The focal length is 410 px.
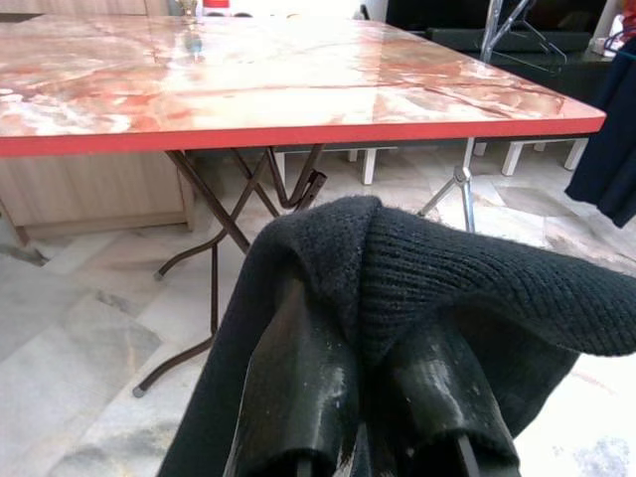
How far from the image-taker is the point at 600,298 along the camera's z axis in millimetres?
61

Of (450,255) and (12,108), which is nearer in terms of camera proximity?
(450,255)

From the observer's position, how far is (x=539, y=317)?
0.064m

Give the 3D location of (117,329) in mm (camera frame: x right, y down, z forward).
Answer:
(-529, 241, 1044)

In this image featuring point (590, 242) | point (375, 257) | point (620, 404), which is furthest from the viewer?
point (590, 242)

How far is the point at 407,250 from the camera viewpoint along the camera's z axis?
65mm

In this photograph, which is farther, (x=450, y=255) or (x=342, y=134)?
(x=342, y=134)

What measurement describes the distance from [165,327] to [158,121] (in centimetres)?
81.3

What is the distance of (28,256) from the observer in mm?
1257

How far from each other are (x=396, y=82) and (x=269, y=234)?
0.503 m

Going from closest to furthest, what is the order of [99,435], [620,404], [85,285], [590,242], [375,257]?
1. [375,257]
2. [99,435]
3. [620,404]
4. [85,285]
5. [590,242]

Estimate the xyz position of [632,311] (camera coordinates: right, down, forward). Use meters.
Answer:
(0.048, 0.011, 0.061)

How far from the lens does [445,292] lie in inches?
2.48

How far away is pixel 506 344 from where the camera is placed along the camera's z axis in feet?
0.250

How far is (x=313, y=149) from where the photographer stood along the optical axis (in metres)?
0.684

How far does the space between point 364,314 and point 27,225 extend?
1575 millimetres

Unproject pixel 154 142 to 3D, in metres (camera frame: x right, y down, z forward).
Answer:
(-0.153, -0.088, 0.369)

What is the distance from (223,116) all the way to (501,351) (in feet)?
1.213

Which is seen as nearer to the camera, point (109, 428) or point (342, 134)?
point (342, 134)

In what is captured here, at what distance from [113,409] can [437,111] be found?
0.884m

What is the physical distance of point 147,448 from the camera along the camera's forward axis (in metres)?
0.808

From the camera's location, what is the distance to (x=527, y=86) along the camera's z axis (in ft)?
1.866
